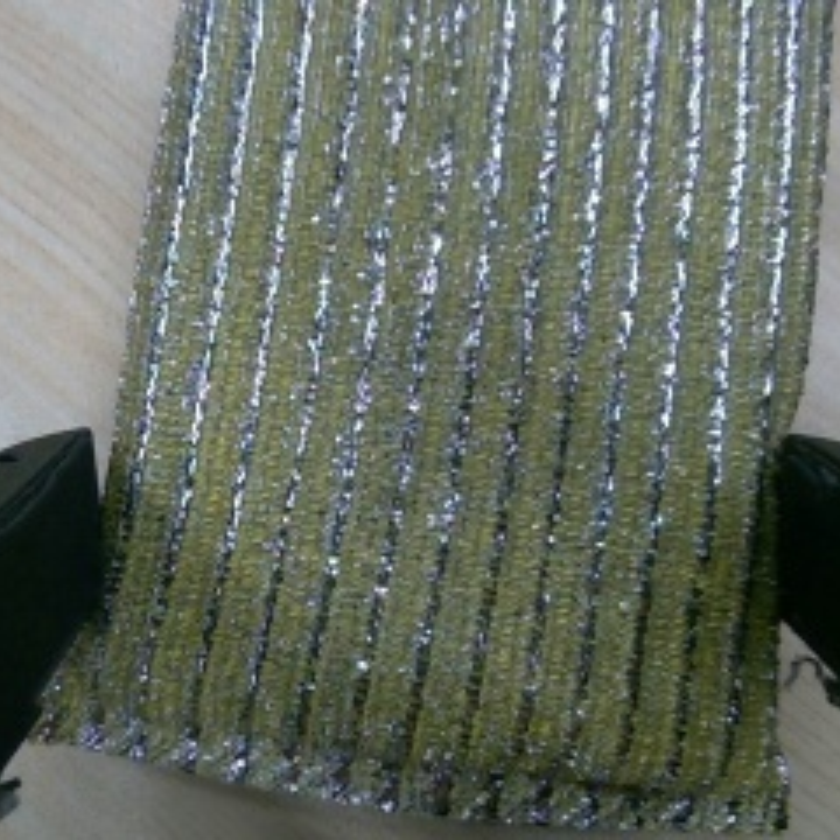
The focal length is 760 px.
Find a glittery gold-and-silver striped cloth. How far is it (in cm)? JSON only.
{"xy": [474, 306], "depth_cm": 9.2}
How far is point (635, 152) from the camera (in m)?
0.09
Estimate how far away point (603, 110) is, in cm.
9.4
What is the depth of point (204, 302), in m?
0.09
